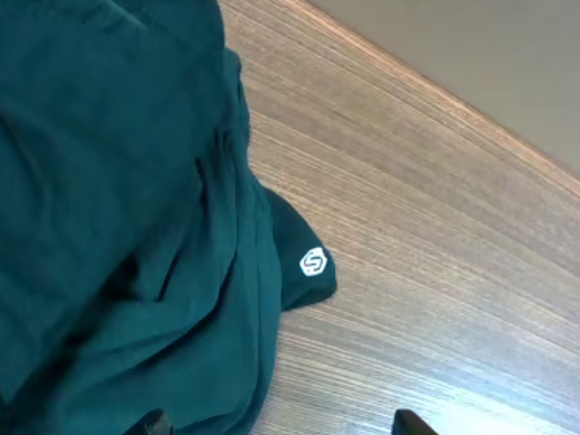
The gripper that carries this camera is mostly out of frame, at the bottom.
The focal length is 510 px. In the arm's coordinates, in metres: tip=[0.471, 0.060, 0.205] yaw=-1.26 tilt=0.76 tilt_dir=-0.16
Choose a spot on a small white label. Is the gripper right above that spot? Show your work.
Small white label: pixel (314, 261)
Spot straight below the gripper: (153, 388)
Offset right in the image ≈ 0.104 m
Offset up in the image ≈ 0.077 m
Image right, in the arm's axes = (cos(yaw), sin(yaw)) = (cos(-1.26), sin(-1.26)) = (0.306, -0.952)
Image up, in the arm's axes = (-sin(yaw), cos(yaw)) = (0.952, 0.306)
Move = offset right × image right + offset up × image up = 0.104 × (0.306, -0.952) + 0.077 × (0.952, 0.306) = (0.105, -0.075) m
Goal = tip + move = (0.471, 0.060) + (0.105, -0.075) = (0.576, -0.015) m
Distance to move = √(0.105² + (-0.075)²) = 0.129 m
Lined up (within 0.02 m)? 0.129 ≥ 0.02, so no
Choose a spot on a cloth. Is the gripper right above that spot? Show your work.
Cloth: pixel (41, 267)
Spot straight below the gripper: (153, 388)
Offset right in the image ≈ -0.050 m
Offset up in the image ≈ 0.045 m
Image right, in the arm's axes = (cos(yaw), sin(yaw)) = (cos(-1.26), sin(-1.26)) = (0.306, -0.952)
Image up, in the arm's axes = (-sin(yaw), cos(yaw)) = (0.952, 0.306)
Move = offset right × image right + offset up × image up = -0.050 × (0.306, -0.952) + 0.045 × (0.952, 0.306) = (0.028, 0.061) m
Goal = tip + move = (0.471, 0.060) + (0.028, 0.061) = (0.499, 0.121) m
Distance to move = √(0.028² + 0.061²) = 0.067 m
Lined up (within 0.02 m)? 0.067 ≥ 0.02, so no
